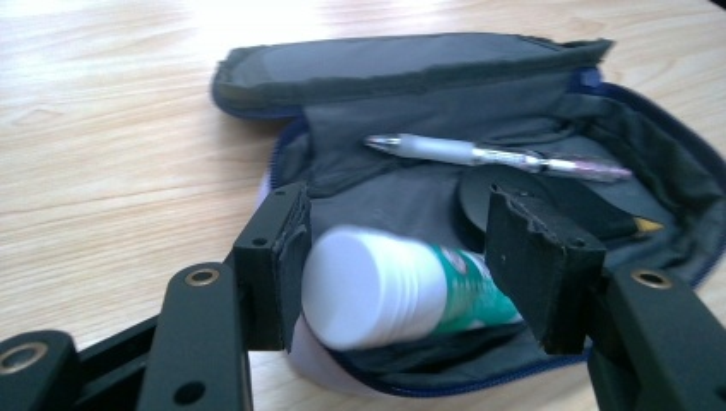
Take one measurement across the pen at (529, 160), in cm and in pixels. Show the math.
True size ≈ 14.7 cm
Edge pixels: (365, 140), (632, 174)
Size in pixels = sqrt((632 - 365)^2 + (174 - 140)^2) = 269 px
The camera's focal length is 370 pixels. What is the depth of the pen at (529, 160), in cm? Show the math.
Distance = focal length * true size / size in pixels = 370 * 14.7 / 269 = 20.2 cm
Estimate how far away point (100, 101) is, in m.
0.207
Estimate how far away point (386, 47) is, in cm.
22.8
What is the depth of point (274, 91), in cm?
16.3
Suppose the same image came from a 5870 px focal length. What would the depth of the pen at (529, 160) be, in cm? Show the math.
Distance = focal length * true size / size in pixels = 5870 * 14.7 / 269 = 320.8 cm
